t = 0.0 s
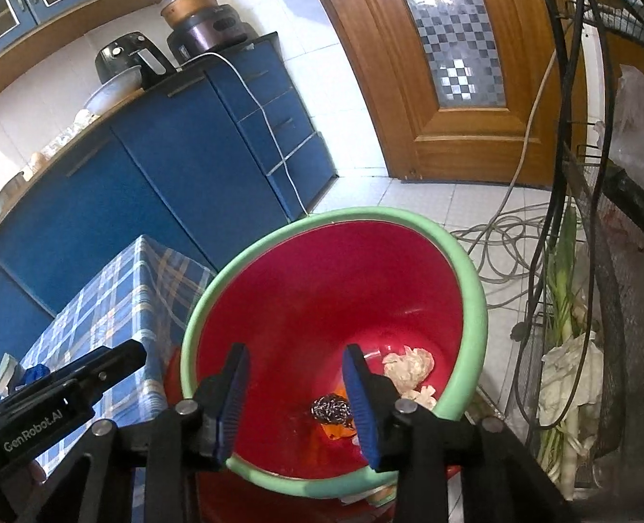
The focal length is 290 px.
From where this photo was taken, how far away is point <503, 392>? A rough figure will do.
about 21 inches
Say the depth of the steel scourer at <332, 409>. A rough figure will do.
about 14 inches
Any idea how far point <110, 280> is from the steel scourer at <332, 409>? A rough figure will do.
about 15 inches
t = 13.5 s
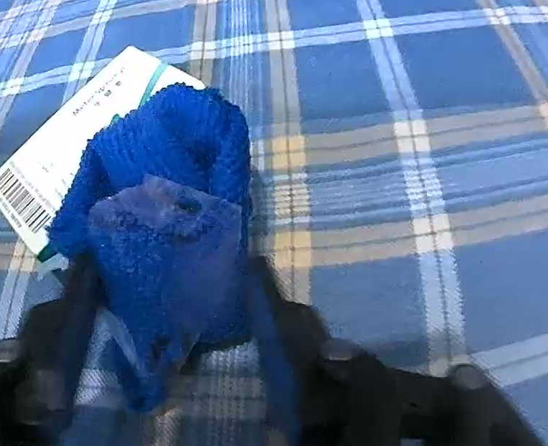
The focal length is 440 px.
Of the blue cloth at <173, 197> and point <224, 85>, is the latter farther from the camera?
yes
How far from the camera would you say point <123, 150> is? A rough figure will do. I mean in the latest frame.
about 5 inches
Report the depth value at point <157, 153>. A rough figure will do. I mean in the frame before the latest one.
about 28 inches
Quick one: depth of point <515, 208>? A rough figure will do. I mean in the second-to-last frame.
about 35 inches
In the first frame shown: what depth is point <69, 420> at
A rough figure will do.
about 3 inches
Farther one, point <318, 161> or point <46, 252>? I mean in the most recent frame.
point <318, 161>
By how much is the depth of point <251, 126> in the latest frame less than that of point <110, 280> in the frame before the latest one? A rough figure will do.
7 inches
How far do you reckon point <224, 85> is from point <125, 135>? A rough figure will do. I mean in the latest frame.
about 3 inches
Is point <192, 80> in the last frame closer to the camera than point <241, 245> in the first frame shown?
yes
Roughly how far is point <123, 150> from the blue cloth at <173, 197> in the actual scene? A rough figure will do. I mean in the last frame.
about 1 inch
